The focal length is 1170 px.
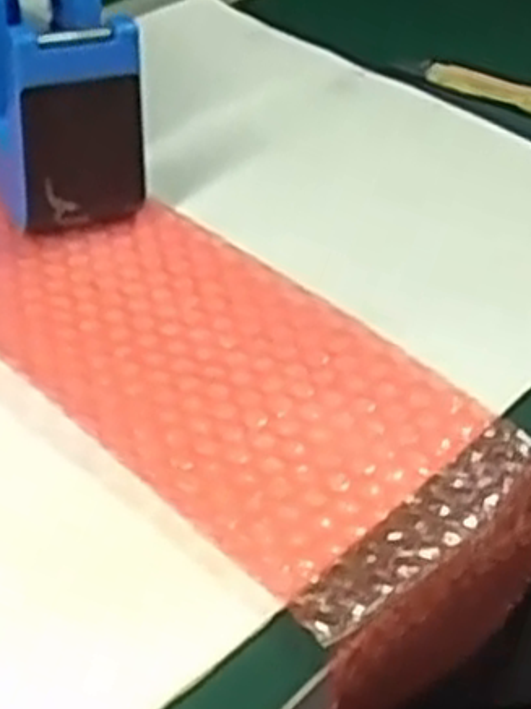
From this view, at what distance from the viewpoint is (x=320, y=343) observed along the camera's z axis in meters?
0.397

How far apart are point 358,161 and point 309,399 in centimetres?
21.8

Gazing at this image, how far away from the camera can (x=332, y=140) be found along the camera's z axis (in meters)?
0.559

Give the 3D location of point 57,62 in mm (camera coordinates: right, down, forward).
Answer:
(-69, -98, 402)

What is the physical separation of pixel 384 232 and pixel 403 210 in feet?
0.059

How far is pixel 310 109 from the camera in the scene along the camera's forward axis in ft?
1.803

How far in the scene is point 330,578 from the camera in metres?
0.316

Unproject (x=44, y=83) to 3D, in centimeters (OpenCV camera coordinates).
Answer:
(-7.3, -9.0, 40.1)

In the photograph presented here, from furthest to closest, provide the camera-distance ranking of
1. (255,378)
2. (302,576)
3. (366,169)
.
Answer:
(366,169)
(255,378)
(302,576)

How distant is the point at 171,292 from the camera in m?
0.424

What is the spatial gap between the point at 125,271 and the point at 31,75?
0.248 feet

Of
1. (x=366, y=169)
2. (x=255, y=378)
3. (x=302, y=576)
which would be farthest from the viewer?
(x=366, y=169)

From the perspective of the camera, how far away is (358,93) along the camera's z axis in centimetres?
54.3

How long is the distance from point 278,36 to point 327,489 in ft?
1.030

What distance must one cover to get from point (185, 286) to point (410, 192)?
0.178 m

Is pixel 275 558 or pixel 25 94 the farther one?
pixel 25 94

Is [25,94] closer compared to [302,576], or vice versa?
[302,576]

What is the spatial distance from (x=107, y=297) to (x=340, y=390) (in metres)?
0.095

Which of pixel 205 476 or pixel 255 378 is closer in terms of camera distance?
pixel 205 476

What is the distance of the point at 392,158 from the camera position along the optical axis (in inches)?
21.86

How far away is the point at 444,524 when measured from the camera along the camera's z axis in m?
0.334

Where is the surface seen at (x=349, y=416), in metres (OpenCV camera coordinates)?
(0.027, 0.020, 0.371)

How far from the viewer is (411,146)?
21.52 inches
